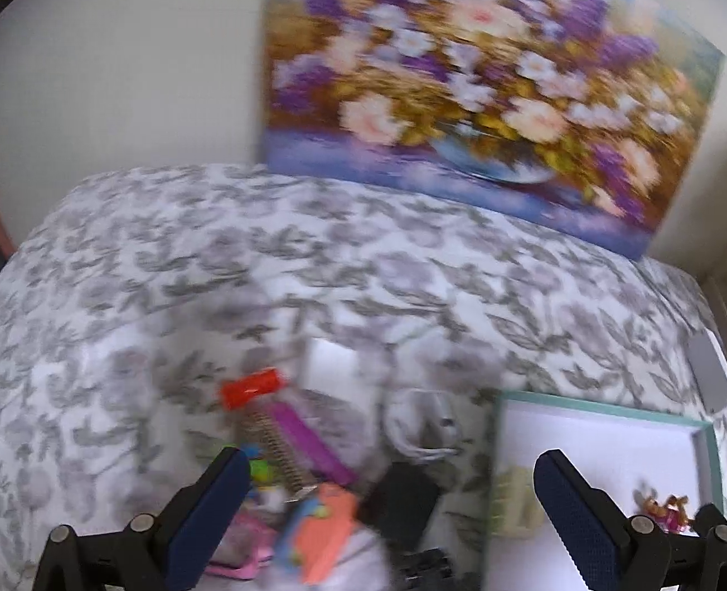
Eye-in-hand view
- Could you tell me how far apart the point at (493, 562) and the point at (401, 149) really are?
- 450 mm
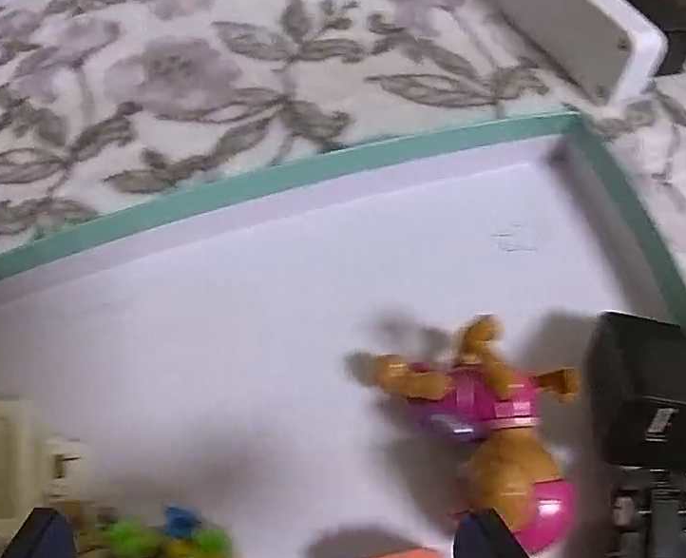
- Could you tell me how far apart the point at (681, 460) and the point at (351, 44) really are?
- 251 mm
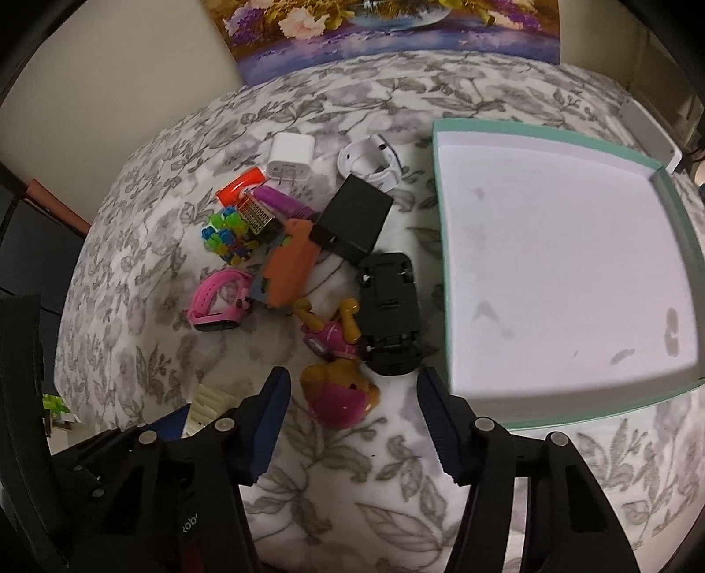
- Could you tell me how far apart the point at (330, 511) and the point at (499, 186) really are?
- 271 mm
